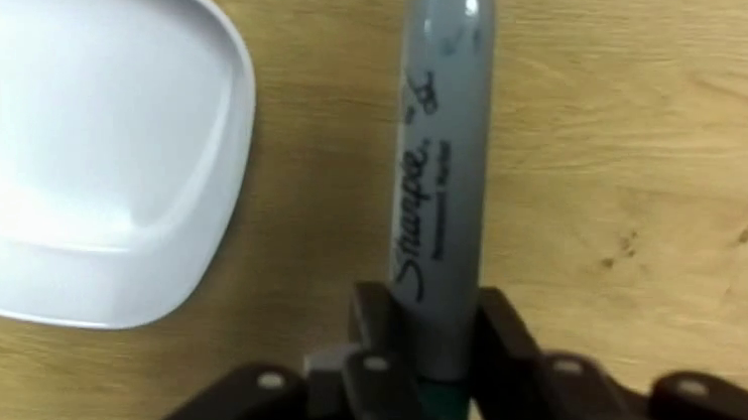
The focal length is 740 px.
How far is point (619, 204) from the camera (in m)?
0.42
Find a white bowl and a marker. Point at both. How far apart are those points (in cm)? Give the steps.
White bowl: at (29, 82), depth ≈ 35.8 cm
Marker: at (447, 59), depth ≈ 13.9 cm
Offset across the image ≈ 16.1 cm
Depth offset = 35.8 - 13.9 = 21.9 cm
Distance = √(offset across the image² + depth offset²) = √(16.1² + 21.9²) = 27.2 cm
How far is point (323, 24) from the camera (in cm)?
35.6
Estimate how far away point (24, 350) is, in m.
0.43
